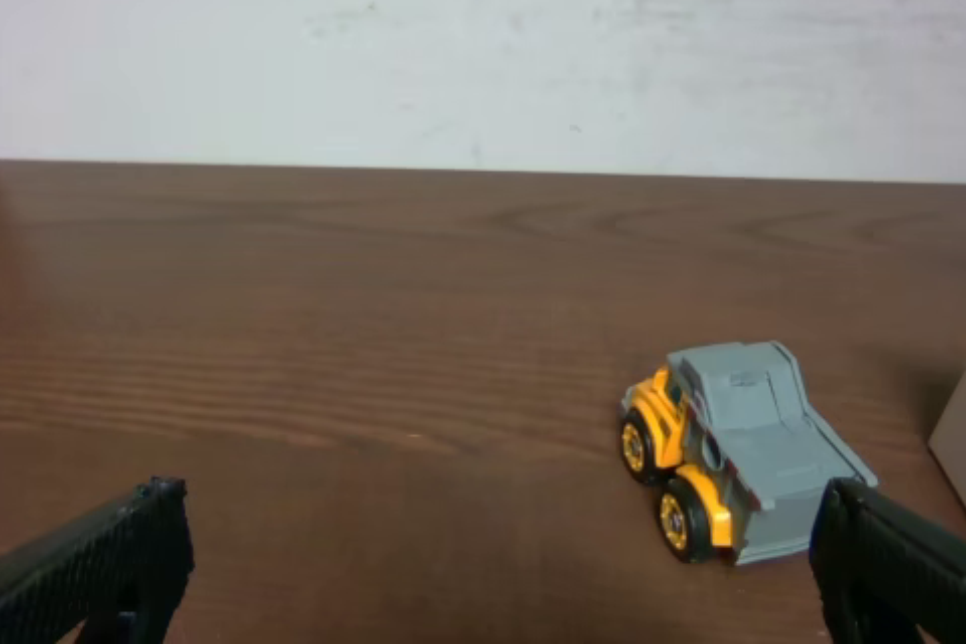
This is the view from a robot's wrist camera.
Tell me the width of the truck @ x=739, y=453 in the real world. [metres]
0.077
How far away does the truck @ x=739, y=453 sit from the point where this was shot (metres)?
0.242
